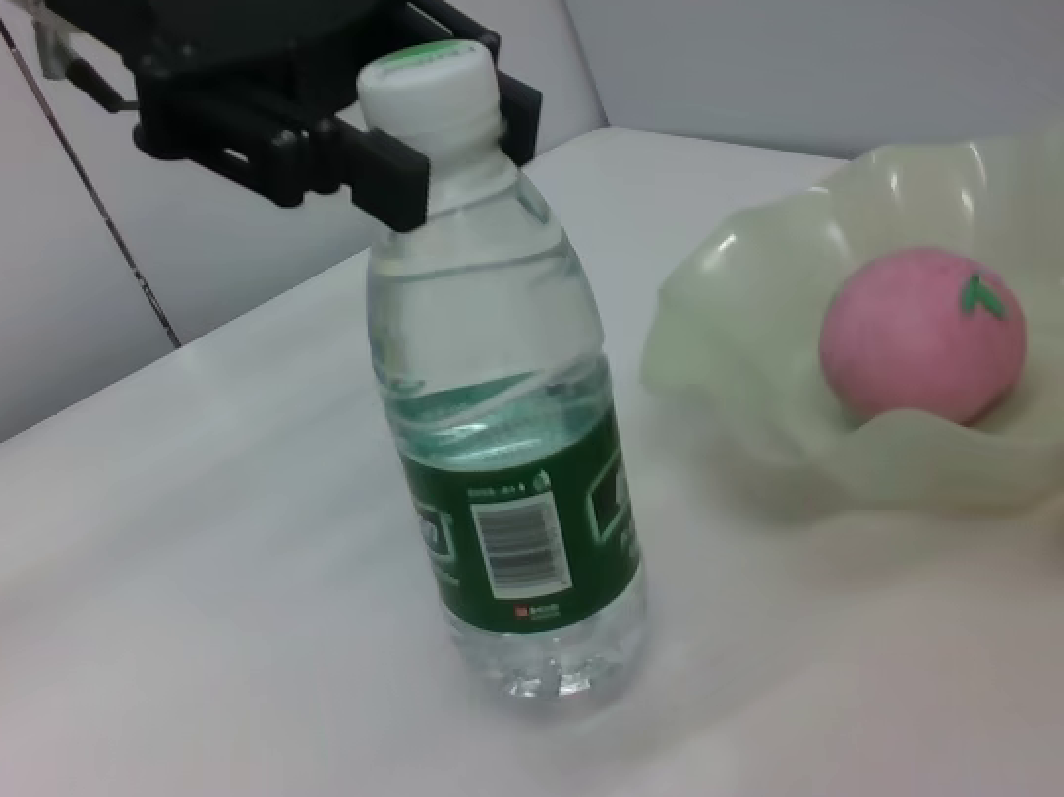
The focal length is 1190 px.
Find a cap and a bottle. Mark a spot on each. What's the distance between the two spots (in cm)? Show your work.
Cap: pixel (423, 77), depth ≈ 28.3 cm
Bottle: pixel (504, 412), depth ≈ 30.4 cm
Gap in the image plane ≈ 8.3 cm
Depth gap = 30.4 - 28.3 = 2.1 cm
Straight-line distance = sqrt(gap in the image plane^2 + depth gap^2) = sqrt(8.3^2 + 2.1^2) = 8.6 cm
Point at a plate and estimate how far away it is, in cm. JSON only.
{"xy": [752, 372], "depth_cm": 46.0}
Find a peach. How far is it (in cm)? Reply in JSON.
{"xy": [919, 331], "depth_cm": 39.1}
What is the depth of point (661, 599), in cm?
39.9
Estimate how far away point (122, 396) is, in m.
0.761
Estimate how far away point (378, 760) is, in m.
0.385
